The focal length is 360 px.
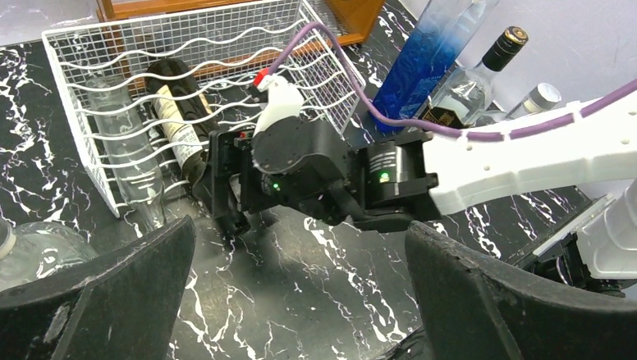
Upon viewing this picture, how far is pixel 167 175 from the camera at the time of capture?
52.1cm

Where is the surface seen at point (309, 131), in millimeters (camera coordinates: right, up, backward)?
(-8, 40, -292)

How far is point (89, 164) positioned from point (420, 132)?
0.33 metres

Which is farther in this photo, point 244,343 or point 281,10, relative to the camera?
point 281,10

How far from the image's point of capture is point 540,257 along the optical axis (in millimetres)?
614

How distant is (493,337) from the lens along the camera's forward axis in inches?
3.14

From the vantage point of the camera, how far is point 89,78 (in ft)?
1.53

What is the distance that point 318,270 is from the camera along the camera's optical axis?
51.0 cm

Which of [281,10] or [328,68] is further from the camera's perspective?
[328,68]

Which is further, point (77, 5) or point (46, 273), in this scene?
point (77, 5)

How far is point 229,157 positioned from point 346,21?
21.15 inches

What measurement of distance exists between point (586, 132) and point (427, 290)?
212 mm

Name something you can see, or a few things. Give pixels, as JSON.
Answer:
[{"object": "clear glass bottle", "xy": [130, 143]}]

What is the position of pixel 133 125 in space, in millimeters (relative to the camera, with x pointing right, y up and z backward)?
(-259, 77, -483)

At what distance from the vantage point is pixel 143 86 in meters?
0.55

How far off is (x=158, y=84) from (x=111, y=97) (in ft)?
0.22

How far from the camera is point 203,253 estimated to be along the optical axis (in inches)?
18.85

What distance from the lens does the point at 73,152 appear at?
0.50 metres
